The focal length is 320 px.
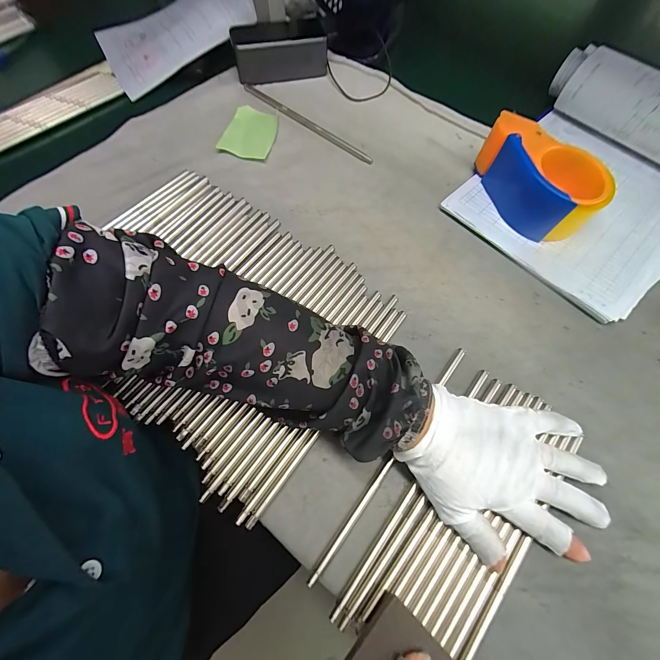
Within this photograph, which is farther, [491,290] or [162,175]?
[162,175]

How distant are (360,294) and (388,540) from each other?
212mm

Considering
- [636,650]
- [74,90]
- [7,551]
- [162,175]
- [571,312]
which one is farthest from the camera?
[74,90]

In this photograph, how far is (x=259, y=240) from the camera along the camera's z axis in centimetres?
34.8

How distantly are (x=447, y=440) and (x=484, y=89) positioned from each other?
1007mm

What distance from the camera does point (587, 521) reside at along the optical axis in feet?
0.802

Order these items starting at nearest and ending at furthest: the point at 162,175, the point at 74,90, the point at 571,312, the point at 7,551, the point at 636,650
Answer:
the point at 7,551, the point at 636,650, the point at 571,312, the point at 162,175, the point at 74,90

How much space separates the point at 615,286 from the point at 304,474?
0.363 m

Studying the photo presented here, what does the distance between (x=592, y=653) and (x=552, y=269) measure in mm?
318

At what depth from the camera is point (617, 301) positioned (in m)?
0.320

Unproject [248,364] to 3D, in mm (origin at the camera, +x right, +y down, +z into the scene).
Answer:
(-52, 22, 199)

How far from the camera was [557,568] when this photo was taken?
23.3cm

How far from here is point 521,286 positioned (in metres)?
0.336

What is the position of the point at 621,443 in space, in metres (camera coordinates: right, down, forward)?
(0.252, 0.098, 0.272)

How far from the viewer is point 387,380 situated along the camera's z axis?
212 mm

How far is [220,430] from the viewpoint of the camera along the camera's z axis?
10.35 inches

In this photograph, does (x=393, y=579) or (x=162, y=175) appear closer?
(x=393, y=579)

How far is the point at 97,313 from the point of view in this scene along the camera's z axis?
159 millimetres

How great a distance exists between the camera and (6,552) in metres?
0.133

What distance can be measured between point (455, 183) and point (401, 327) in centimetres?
21.9

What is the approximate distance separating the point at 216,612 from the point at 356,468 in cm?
29.1

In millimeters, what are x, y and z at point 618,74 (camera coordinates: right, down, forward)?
(358, -317, 391)

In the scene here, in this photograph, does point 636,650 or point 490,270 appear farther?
point 490,270
